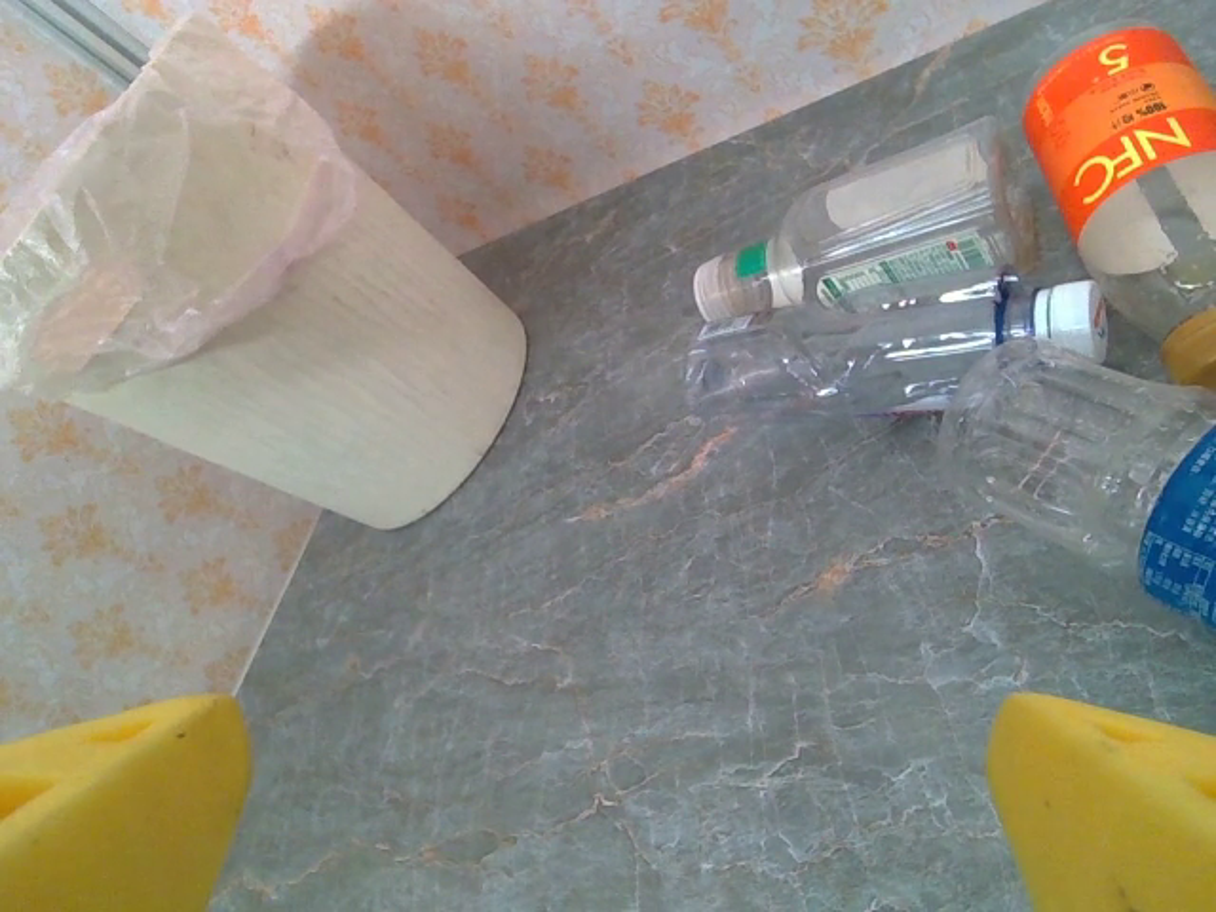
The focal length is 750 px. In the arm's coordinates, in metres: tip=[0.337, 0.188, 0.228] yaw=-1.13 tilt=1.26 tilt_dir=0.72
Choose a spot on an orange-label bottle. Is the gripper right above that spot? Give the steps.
Orange-label bottle: at (1125, 105)
Going straight down, the gripper lands: below the image
Offset right in the image ~ 0.124 m
Offset up in the image ~ 0.237 m
Image right, in the arm's axes = (cos(yaw), sin(yaw)) = (cos(-1.13), sin(-1.13)) = (0.427, -0.904)
Image up, in the arm's axes = (-sin(yaw), cos(yaw)) = (0.904, 0.427)
Move = offset right * image right + offset up * image up = 0.124 * (0.427, -0.904) + 0.237 * (0.904, 0.427) = (0.267, -0.011) m
New position = tip + move = (0.337, 0.188) + (0.267, -0.011) = (0.604, 0.177) m
Length of the move = sqrt(0.267**2 + (-0.011)**2) = 0.267 m
Lined up (within 0.02 m)? 0.267 >= 0.02, so no
